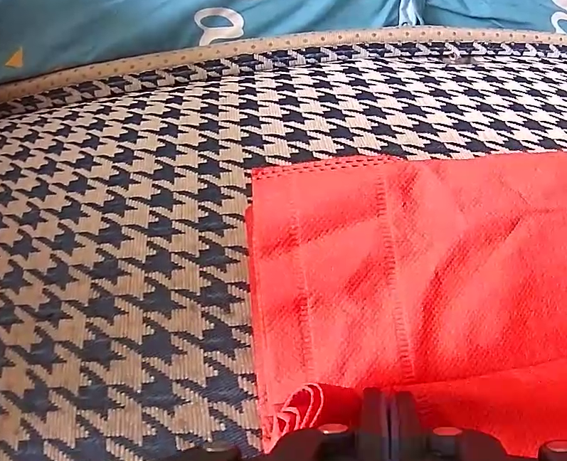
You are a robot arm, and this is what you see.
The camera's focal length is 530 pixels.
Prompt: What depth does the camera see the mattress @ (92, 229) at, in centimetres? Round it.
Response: Around 25 centimetres.

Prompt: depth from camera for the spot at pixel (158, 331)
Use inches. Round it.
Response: Around 8 inches.

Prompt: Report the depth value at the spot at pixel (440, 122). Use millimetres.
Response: Around 307 millimetres.

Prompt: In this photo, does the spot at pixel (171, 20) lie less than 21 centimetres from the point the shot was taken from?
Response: No.

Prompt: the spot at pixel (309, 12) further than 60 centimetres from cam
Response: No.

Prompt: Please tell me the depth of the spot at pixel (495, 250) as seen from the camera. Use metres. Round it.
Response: Around 0.19 metres.

